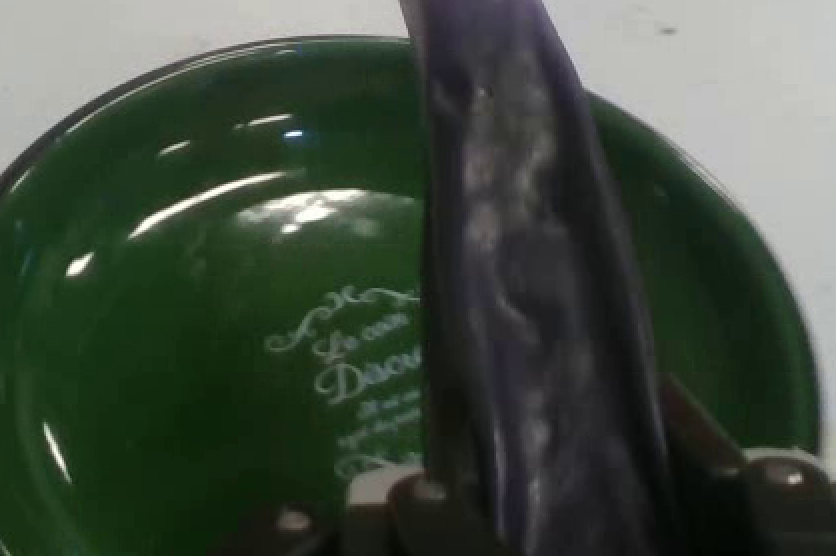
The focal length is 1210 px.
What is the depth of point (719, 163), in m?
0.404
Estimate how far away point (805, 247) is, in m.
0.382
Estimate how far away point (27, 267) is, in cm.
32.5
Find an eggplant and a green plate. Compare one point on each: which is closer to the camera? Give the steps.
Eggplant: at (545, 429), depth ≈ 16.4 cm
Green plate: at (171, 335), depth ≈ 33.4 cm
Comparison: 16.4 < 33.4
Closer: eggplant
